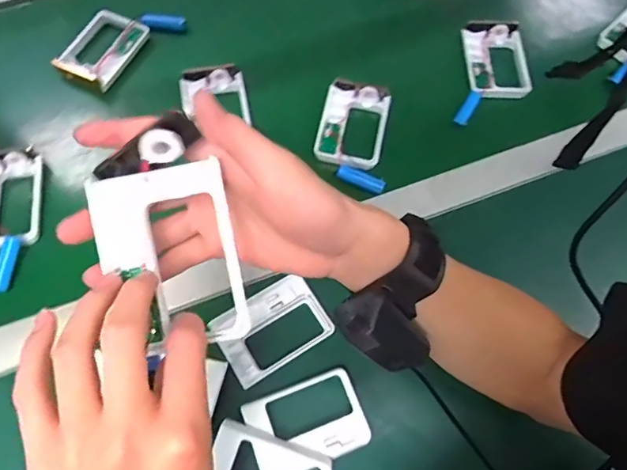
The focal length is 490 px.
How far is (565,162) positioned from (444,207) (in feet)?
0.420

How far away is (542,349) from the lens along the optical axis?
344 mm

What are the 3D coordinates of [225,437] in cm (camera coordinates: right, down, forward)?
(-6.9, 15.8, 38.5)

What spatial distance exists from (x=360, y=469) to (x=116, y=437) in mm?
270

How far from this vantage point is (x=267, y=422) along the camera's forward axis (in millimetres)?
403

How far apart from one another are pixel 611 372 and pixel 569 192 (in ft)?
0.685

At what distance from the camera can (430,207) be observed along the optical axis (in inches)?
20.29

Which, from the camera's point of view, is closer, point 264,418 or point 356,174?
point 264,418

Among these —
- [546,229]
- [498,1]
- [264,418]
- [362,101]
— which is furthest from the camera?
[498,1]

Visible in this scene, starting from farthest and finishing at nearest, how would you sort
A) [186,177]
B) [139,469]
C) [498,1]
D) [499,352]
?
[498,1] → [499,352] → [186,177] → [139,469]

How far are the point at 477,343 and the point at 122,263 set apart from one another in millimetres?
246

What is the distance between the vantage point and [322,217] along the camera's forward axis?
0.254 meters

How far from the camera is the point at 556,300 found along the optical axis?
0.492m

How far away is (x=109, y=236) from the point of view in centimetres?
24.9

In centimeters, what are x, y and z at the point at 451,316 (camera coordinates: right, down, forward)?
(9.9, 5.9, 35.3)

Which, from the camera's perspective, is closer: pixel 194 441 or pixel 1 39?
pixel 194 441

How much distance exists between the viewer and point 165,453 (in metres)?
0.195

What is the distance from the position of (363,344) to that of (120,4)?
29.69 inches

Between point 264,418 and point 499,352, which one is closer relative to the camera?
point 499,352

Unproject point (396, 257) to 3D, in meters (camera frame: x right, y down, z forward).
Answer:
(0.050, 0.013, 0.293)

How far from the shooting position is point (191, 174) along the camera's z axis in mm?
251

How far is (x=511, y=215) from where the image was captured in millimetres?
485

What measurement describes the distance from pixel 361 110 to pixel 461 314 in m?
0.288
